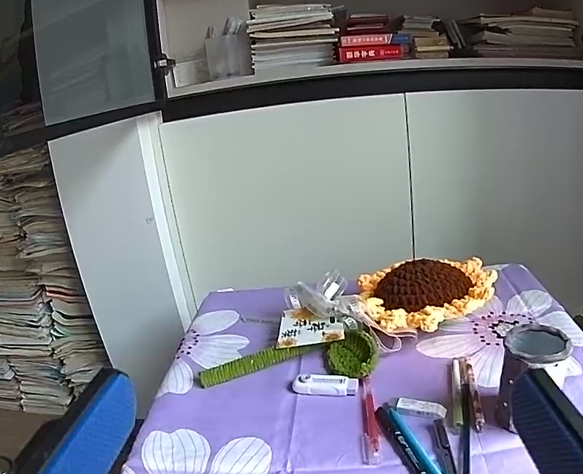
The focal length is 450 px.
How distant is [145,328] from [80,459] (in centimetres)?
99.0

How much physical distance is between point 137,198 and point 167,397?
0.490 meters

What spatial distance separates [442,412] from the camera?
0.442 m

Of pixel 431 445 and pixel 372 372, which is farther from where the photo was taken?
pixel 372 372

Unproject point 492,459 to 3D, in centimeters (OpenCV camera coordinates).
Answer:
(19.3, 21.9, 36.9)

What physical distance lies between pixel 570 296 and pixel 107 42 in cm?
122.3

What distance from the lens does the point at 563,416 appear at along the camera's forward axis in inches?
3.08

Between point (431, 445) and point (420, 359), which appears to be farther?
point (420, 359)

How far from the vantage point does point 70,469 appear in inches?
3.04

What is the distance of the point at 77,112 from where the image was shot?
62.9 cm

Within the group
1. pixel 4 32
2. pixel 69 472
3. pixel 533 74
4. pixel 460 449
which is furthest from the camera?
pixel 533 74

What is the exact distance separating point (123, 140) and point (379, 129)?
1.714ft

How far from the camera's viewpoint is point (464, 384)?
47.9cm

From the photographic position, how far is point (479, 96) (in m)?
0.847

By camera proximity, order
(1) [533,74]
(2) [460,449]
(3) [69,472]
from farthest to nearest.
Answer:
1. (1) [533,74]
2. (2) [460,449]
3. (3) [69,472]

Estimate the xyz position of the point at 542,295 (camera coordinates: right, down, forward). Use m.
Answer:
(0.394, 0.092, 0.625)

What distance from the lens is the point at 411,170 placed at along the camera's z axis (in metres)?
0.912

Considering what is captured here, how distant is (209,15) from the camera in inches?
35.74

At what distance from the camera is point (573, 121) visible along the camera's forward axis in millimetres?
845

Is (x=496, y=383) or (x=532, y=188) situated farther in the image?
(x=532, y=188)

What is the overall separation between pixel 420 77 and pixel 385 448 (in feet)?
2.389

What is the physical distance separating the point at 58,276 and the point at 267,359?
0.778 m

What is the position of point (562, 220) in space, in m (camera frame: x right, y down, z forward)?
(0.639, -0.042, 0.927)
